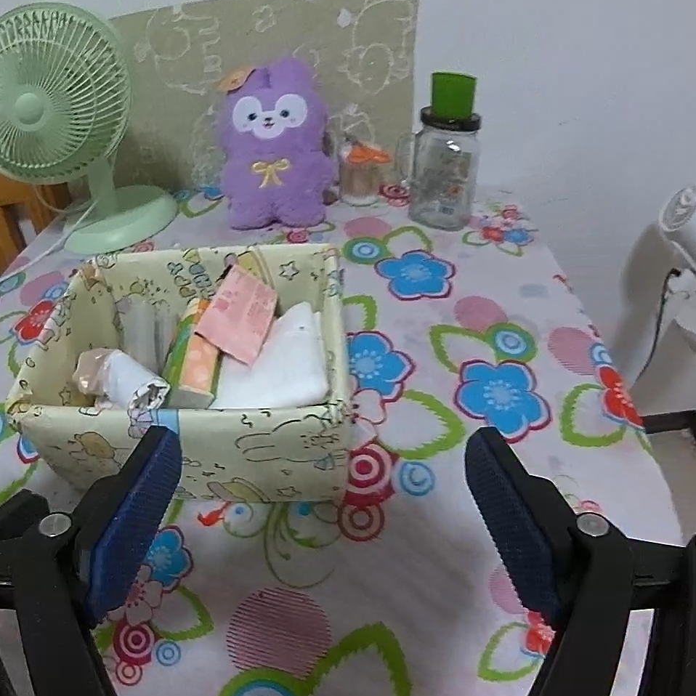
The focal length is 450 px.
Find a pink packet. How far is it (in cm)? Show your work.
Location: (238, 320)
Edges: (213, 297), (267, 331)
Size in pixels = √((267 − 213)² + (331 − 297)²) = 64 px
Real size ≈ 4.0 cm
Depth = focal length × real size ÷ size in pixels = 450 × 4.0 ÷ 64 = 28.1 cm
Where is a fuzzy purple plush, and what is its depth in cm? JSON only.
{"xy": [279, 173], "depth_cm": 50.5}
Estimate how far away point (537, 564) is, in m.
0.068
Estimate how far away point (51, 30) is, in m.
0.317
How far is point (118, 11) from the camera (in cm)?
47.6
